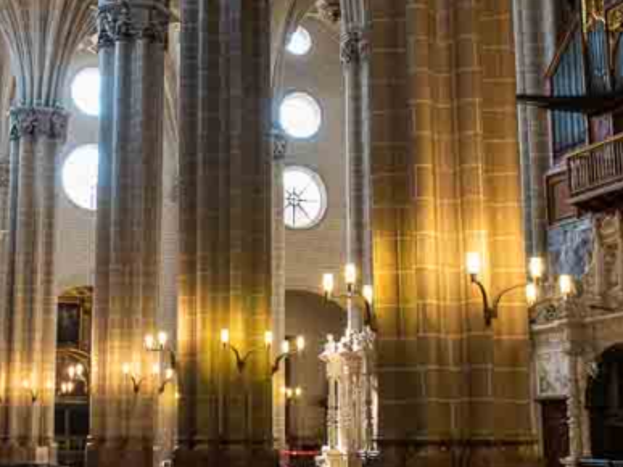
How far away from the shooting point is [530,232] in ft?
73.6

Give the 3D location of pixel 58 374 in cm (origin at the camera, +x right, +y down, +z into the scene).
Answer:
(-914, 508, 4416)

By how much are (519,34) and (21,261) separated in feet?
67.4

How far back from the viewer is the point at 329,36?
4524cm

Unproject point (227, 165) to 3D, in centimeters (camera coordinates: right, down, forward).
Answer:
(-140, -114, 2024)

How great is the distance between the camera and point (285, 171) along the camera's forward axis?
4431 cm

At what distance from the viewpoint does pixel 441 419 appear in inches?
451

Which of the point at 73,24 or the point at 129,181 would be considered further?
the point at 73,24

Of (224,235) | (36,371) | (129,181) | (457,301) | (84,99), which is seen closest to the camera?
(457,301)

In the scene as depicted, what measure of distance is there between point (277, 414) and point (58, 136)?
11484 millimetres

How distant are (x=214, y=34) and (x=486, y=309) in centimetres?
1013

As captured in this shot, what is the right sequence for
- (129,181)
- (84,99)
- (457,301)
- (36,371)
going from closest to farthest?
(457,301)
(129,181)
(36,371)
(84,99)

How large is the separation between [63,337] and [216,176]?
25.7 m

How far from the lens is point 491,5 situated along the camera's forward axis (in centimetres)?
1199

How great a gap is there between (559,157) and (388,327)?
11601mm

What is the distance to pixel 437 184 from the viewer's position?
11825 millimetres

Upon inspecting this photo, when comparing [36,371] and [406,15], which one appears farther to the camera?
[36,371]

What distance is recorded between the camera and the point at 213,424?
19.5 m

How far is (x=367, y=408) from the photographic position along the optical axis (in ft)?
76.4

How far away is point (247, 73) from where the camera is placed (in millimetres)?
20377

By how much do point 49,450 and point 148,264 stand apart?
1182cm

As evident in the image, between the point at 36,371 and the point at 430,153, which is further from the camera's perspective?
the point at 36,371

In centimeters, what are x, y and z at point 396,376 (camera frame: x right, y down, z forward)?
(81, 136, 1175)
